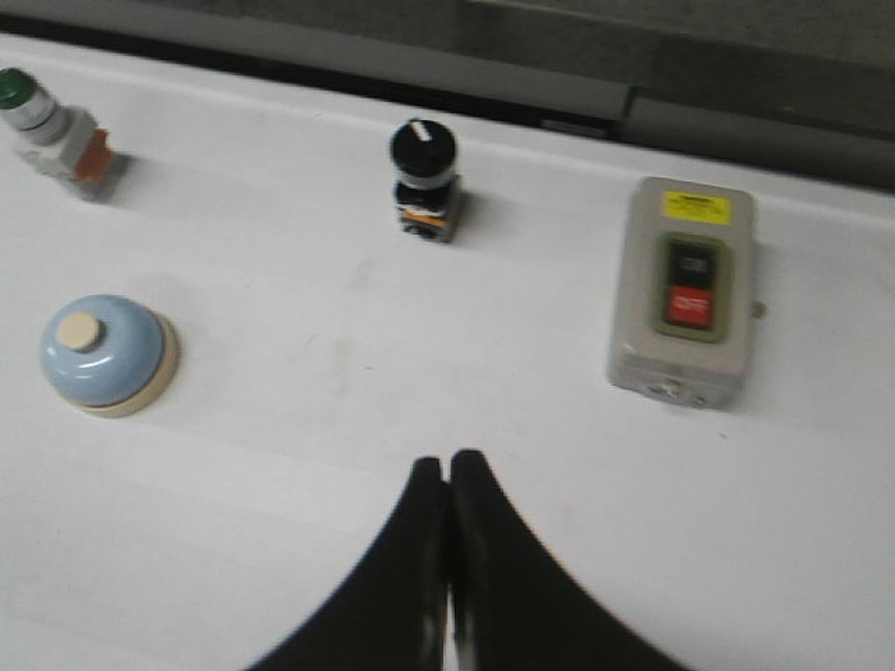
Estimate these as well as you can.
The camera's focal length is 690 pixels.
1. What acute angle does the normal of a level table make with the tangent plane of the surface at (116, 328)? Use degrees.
About 65 deg
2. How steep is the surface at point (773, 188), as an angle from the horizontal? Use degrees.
About 0 deg
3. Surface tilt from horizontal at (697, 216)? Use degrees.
About 2 deg
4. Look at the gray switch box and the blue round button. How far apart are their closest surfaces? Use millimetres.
About 224 mm
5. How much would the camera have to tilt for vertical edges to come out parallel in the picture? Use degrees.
About 68 deg
